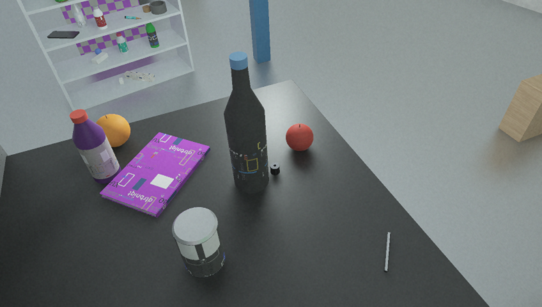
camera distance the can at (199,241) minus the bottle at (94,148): -17.6 centimetres
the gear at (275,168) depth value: 80.7 centimetres
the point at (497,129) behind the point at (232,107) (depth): 133.9 centimetres
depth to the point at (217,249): 62.1 centimetres
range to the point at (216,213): 75.1 centimetres
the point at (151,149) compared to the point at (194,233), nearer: the point at (194,233)
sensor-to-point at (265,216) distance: 74.1 centimetres
